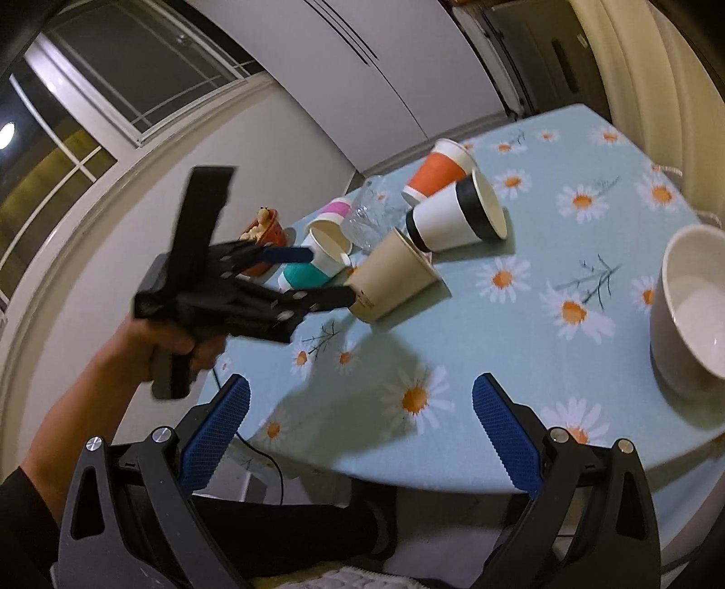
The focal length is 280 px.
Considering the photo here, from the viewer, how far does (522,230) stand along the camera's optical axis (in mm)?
242

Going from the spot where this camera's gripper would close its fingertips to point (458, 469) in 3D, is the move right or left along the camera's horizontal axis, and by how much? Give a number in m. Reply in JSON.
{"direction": "right", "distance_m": 0.070}

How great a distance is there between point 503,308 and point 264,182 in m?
1.150

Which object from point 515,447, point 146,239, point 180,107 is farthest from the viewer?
point 180,107

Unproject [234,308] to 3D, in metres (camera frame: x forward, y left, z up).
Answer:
(0.153, 0.074, -0.004)

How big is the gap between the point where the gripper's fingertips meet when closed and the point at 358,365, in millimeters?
156

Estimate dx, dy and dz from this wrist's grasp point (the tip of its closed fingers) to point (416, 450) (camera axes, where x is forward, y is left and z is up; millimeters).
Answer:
(63, -44, -80)

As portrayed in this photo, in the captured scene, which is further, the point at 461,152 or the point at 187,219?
the point at 461,152

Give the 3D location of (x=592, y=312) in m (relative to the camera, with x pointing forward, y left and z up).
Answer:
(0.157, -0.178, -0.009)

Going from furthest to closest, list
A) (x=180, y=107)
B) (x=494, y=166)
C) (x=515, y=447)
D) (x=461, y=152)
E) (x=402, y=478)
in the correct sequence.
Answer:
1. (x=180, y=107)
2. (x=494, y=166)
3. (x=461, y=152)
4. (x=402, y=478)
5. (x=515, y=447)

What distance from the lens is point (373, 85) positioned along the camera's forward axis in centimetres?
116.8

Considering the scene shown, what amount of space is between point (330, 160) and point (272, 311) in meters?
1.610

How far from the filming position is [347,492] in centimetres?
61.2

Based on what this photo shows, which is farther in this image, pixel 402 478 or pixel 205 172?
pixel 402 478

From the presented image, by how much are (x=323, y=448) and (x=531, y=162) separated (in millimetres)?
420

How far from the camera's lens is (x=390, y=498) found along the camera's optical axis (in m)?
0.522

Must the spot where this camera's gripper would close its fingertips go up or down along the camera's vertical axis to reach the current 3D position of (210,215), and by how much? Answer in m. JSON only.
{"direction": "up", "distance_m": 0.089}

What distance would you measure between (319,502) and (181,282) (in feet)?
2.482

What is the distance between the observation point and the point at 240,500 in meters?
0.714

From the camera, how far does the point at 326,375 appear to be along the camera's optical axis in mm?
303

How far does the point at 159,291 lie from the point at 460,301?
246 millimetres

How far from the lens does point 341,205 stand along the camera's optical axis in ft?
1.381

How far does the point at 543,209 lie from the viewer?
237 millimetres

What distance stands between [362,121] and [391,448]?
164.2cm

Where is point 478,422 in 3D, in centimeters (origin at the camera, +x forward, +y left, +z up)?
(17.6, -8.7, -8.9)

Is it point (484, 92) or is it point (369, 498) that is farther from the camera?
point (484, 92)

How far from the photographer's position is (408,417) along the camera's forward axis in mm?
214
